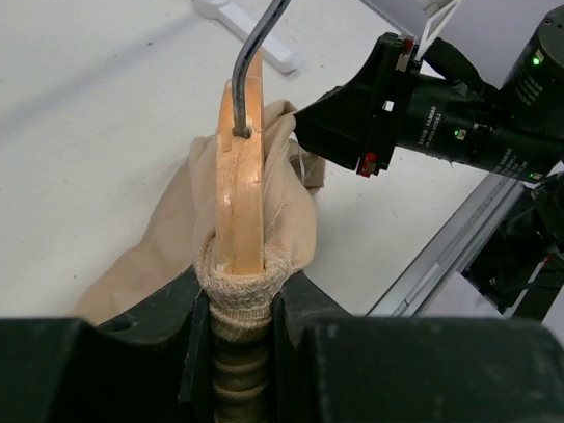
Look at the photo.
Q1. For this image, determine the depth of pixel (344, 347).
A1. roughly 0.034m

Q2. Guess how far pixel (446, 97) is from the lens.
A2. roughly 0.288m

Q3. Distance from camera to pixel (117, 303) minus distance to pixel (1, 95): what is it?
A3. roughly -0.091m

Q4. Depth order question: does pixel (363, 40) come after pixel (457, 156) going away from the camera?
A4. yes

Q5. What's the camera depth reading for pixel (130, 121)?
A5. roughly 0.526m

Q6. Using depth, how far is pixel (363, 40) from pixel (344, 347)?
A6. roughly 0.752m

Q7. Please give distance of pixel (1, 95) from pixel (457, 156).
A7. roughly 0.535m

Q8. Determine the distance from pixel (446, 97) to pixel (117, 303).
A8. roughly 0.352m

